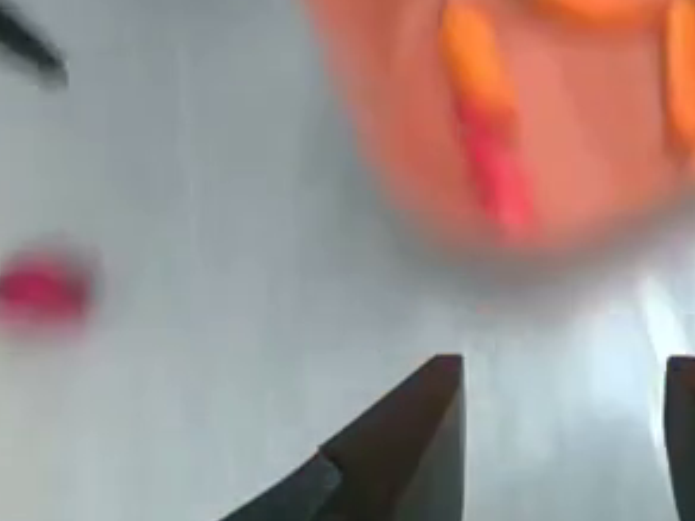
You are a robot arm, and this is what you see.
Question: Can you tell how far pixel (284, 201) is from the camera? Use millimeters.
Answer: 295 mm

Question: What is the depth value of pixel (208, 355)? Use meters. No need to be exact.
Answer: 0.29 m

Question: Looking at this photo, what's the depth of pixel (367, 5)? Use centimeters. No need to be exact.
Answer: 27 cm

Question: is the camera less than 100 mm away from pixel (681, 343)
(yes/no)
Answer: no

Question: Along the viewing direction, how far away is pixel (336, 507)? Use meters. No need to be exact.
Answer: 0.06 m

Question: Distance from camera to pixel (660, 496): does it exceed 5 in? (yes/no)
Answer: yes

